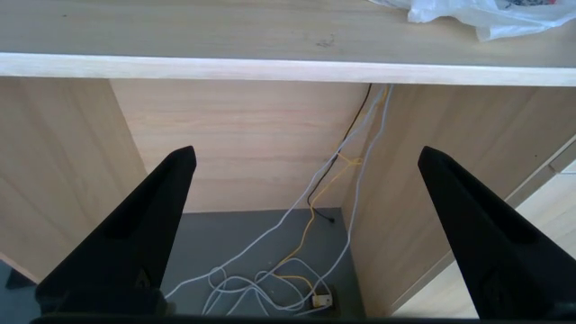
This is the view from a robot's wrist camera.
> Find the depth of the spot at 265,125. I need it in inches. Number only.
37.5
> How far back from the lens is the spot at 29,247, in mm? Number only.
509
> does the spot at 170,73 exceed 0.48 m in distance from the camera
no
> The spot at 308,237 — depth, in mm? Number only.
1236
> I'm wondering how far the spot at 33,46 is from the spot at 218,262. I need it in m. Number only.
1.054
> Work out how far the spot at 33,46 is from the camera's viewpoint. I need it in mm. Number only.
201
